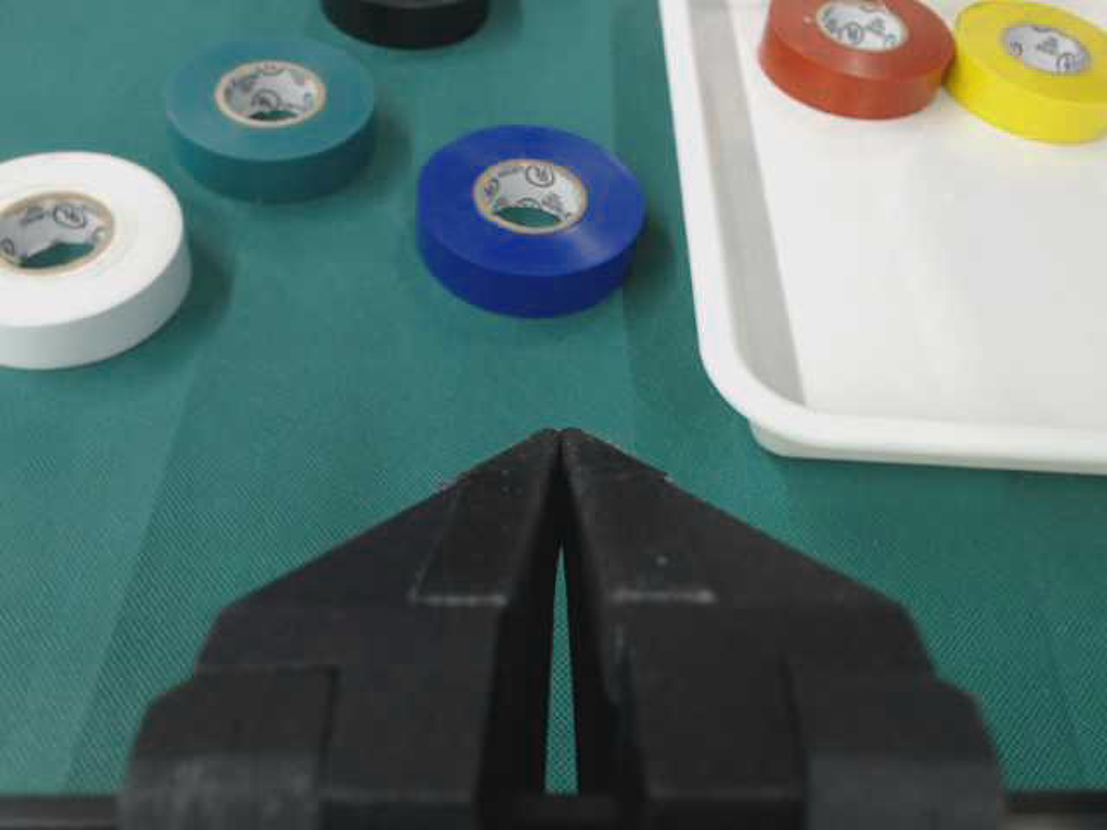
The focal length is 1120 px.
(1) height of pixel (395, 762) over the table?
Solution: around 0.196 m
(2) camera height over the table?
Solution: around 0.251 m
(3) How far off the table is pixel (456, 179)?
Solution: around 0.018 m
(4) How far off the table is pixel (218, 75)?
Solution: around 0.018 m
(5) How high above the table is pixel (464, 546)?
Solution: around 0.181 m
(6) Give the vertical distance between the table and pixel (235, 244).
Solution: around 0.000 m
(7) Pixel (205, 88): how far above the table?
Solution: around 0.018 m
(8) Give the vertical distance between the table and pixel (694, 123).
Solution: around 0.040 m
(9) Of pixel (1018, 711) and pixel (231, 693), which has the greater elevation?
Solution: pixel (231, 693)
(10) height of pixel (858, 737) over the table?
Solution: around 0.198 m
